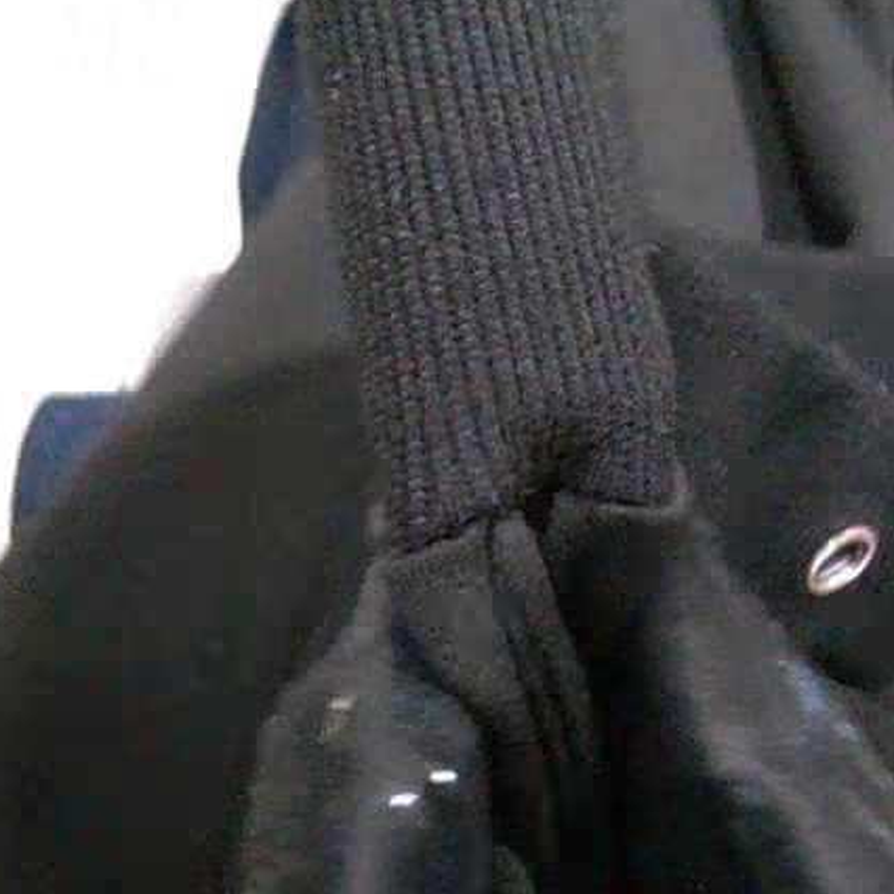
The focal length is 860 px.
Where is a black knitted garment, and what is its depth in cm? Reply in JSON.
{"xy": [512, 352], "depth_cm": 6.9}
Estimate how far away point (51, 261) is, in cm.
74.8
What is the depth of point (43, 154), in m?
0.770
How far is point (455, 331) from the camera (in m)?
0.069
